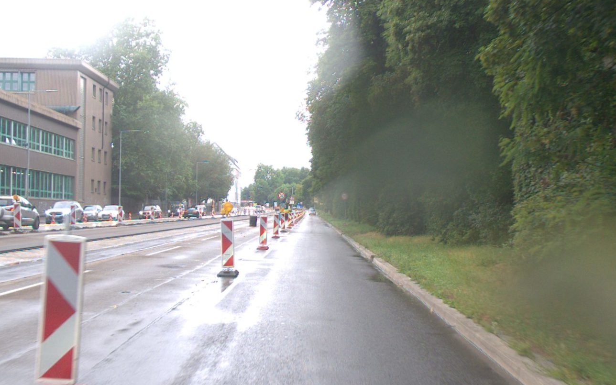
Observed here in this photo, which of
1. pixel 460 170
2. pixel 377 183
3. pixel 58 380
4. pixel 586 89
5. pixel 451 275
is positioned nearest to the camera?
pixel 58 380

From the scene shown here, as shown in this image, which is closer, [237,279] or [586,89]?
[586,89]

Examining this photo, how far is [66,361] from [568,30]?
866cm

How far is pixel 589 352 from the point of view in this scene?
25.2ft

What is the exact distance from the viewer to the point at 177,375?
23.6 feet

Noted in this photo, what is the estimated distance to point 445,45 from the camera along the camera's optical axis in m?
21.9

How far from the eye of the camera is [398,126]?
43358 mm

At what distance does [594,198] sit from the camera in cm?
1217

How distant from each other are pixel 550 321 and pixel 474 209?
18.2 meters

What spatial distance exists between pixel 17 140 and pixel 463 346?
67.8 m

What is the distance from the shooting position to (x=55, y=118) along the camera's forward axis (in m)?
79.1

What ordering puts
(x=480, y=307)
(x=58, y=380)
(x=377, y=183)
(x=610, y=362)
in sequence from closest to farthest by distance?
(x=58, y=380)
(x=610, y=362)
(x=480, y=307)
(x=377, y=183)

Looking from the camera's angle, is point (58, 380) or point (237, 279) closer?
point (58, 380)

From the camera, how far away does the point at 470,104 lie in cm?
2215

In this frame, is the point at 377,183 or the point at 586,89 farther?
the point at 377,183

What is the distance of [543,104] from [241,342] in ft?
23.3

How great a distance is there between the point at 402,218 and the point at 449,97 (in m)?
15.9

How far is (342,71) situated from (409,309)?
3437cm

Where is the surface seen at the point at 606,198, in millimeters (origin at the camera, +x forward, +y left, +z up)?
(12049, -4697, -91)

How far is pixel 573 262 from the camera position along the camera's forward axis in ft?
43.0

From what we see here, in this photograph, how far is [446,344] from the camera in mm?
9130

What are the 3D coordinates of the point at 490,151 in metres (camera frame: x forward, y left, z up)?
(22.39, -5.33, 1.13)

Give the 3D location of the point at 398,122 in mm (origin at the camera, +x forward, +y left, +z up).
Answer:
(44831, -5233, 3895)
